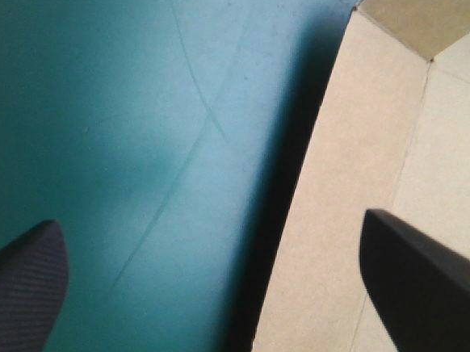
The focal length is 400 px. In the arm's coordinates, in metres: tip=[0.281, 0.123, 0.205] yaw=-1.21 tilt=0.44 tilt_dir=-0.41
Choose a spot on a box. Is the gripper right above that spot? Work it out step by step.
Box: pixel (390, 144)
Where the gripper would land: (141, 178)
Error right in the picture: about 0.191 m
Error up in the picture: about 0.013 m
Picture right, in the arm's axes = (cos(yaw), sin(yaw)) = (cos(-1.21), sin(-1.21)) = (0.353, -0.936)
Picture up, in the arm's axes = (-sin(yaw), cos(yaw)) = (0.936, 0.353)
Move = error right * picture right + error up * picture up = 0.191 * (0.353, -0.936) + 0.013 * (0.936, 0.353) = (0.080, -0.174) m
Target = tip + move = (0.281, 0.123) + (0.080, -0.174) = (0.361, -0.051) m
Distance to move = sqrt(0.080^2 + (-0.174)^2) = 0.192 m
Lined up (within 0.02 m)? 0.192 >= 0.02, so no
